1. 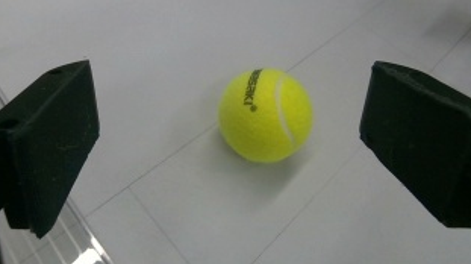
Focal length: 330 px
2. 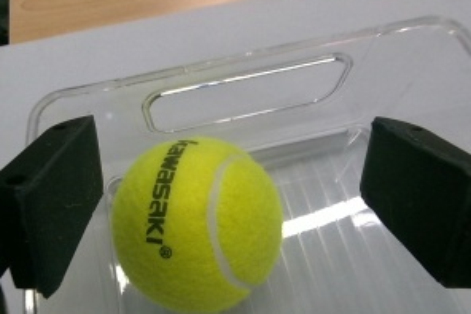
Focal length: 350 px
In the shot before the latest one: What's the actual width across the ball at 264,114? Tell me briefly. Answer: Best guess: 6.3 centimeters.
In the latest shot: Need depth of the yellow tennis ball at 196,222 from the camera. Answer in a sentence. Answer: I'd say 11.2 centimeters.
